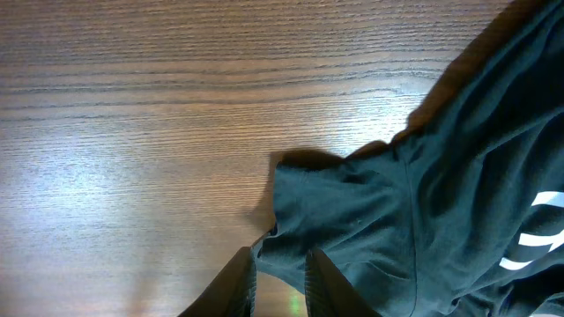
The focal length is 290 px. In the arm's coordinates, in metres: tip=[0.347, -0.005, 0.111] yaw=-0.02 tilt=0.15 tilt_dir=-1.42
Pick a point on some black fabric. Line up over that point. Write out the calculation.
Black fabric: at (416, 215)
Going straight down, the gripper lands at: (276, 112)
Gap right in the picture ≈ 0.114 m
Gap up in the picture ≈ -0.085 m
Picture right, in the arm's axes = (cos(yaw), sin(yaw)) = (cos(-0.02), sin(-0.02)) = (1.000, -0.020)
Picture up, in the arm's axes = (-sin(yaw), cos(yaw)) = (0.020, 1.000)
Move = gap right * picture right + gap up * picture up = 0.114 * (1.000, -0.020) + (-0.085) * (0.020, 1.000) = (0.112, -0.087) m
New position = tip + move = (0.347, -0.005) + (0.112, -0.087) = (0.459, -0.092) m
Length of the move = sqrt(0.112^2 + (-0.087)^2) = 0.142 m
Lined up before moving (within 0.02 m)? 0.142 >= 0.02, so no
